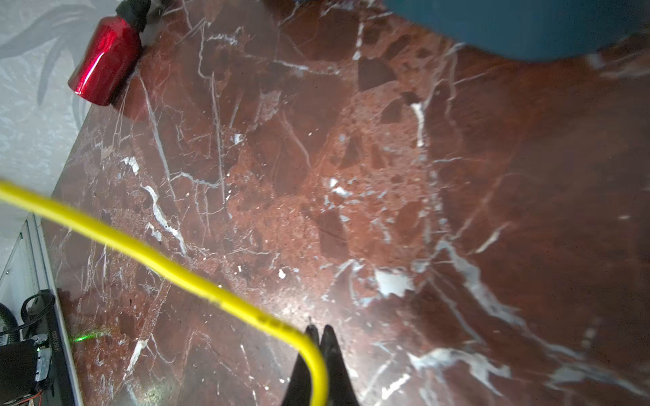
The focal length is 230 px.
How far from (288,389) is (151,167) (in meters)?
0.299

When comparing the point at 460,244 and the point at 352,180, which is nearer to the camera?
the point at 460,244

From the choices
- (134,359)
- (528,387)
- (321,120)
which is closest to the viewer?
(528,387)

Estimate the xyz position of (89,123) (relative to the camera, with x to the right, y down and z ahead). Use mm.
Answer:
(-389, -130, 392)

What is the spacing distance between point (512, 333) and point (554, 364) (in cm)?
1.6

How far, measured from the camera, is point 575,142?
0.349ft

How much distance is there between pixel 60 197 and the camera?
40.4cm

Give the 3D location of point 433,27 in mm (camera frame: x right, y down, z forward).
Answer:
(67, -96, 132)

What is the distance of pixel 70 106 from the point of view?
0.431 metres

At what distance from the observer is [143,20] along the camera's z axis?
0.315 metres

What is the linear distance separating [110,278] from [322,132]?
310 millimetres

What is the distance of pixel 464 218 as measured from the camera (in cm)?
12.2

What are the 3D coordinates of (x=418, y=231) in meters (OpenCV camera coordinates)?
(0.058, 0.014, 0.131)

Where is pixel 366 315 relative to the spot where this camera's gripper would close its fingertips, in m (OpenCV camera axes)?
(0.031, 0.012, 0.043)

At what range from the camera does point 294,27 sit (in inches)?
7.90

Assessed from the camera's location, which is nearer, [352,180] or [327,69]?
[352,180]

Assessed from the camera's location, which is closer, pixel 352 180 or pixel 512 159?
pixel 512 159

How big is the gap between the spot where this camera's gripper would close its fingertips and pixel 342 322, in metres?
0.055

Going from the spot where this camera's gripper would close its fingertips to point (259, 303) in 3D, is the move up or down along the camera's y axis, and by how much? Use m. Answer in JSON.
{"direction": "down", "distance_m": 0.020}

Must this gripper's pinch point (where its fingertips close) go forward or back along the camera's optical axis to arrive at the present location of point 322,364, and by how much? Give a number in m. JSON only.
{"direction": "back", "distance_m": 0.024}

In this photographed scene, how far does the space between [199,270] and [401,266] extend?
0.176m

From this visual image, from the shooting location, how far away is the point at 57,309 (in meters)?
0.339

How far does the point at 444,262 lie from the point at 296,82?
16.5cm

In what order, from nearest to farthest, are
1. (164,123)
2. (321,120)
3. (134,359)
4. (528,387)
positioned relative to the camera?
(528,387) → (321,120) → (134,359) → (164,123)

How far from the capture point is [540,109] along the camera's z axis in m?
0.114

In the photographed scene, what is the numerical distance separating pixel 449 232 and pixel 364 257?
49 millimetres

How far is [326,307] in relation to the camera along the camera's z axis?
14.9cm
